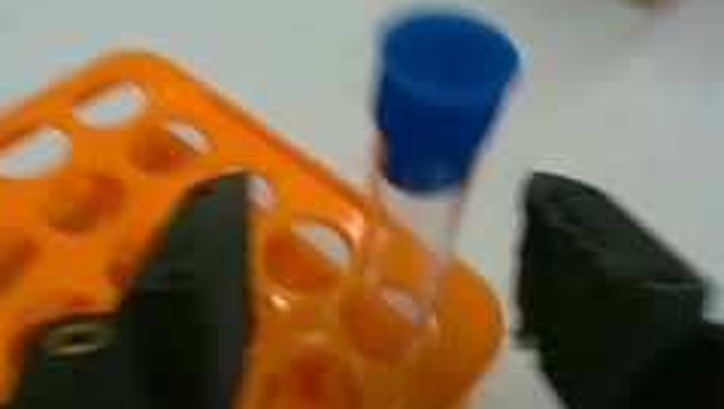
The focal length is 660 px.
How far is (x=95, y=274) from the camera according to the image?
0.13m

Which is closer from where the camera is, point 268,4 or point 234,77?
point 234,77

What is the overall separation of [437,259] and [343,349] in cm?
3.1

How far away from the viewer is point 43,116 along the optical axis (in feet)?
0.51

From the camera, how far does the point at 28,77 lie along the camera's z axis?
23.6 centimetres

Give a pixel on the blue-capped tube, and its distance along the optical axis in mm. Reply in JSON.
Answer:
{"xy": [428, 165], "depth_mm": 81}

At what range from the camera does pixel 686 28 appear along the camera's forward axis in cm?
27.2

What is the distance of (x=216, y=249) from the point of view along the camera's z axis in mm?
80

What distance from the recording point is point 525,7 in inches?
10.88

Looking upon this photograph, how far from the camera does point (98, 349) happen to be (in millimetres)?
66

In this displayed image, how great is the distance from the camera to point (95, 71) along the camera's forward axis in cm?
16.7

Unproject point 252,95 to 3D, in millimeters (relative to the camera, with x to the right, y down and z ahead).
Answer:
(-40, -39, 236)

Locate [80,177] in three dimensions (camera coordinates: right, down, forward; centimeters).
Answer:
(-6.4, -0.6, 14.5)

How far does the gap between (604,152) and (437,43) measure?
166mm

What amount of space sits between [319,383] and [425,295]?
0.092ft

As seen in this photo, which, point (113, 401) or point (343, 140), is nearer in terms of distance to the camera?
point (113, 401)

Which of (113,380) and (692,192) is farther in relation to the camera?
(692,192)

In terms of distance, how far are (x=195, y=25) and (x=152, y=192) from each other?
0.445 ft
